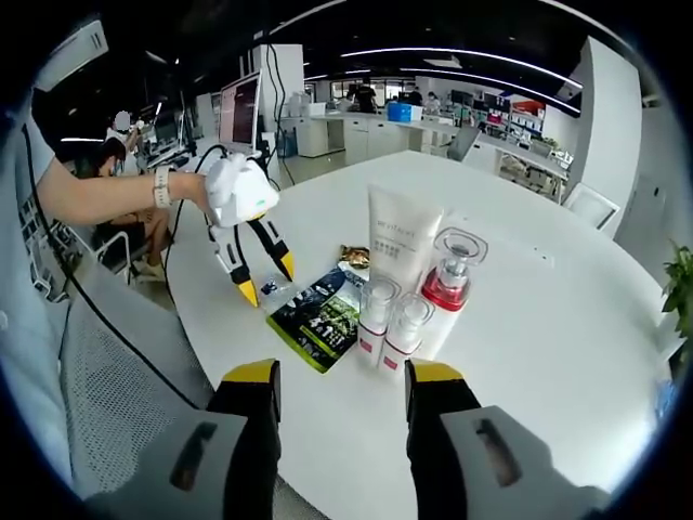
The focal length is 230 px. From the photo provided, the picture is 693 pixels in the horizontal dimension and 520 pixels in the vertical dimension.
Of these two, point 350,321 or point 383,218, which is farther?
point 350,321

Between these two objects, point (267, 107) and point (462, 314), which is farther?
point (267, 107)

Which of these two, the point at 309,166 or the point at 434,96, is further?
the point at 434,96

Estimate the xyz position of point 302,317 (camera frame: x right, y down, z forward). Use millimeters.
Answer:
(-55, 77, 295)

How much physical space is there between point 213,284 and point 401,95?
19.019 ft

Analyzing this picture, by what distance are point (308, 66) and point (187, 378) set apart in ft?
20.951

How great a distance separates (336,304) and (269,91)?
4.344 metres

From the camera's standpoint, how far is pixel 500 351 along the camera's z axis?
0.233 meters

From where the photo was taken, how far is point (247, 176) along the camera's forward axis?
0.207 m

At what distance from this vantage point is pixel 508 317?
0.893ft

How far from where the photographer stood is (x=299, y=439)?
6.85 inches

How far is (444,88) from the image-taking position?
3.929 metres

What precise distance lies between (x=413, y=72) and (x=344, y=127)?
342.5cm

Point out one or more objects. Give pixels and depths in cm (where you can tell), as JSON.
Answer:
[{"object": "red-collared pump bottle", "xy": [449, 290], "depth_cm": 15.6}, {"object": "white tube", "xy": [402, 244], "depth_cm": 16.8}, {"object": "clear sachet", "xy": [275, 288]}]

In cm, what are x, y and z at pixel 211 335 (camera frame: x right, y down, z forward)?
(-18.7, 10.6, 27.1)

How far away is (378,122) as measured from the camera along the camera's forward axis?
2.422 m

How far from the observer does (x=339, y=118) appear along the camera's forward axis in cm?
276.0

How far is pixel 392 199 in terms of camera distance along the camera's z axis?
0.527ft
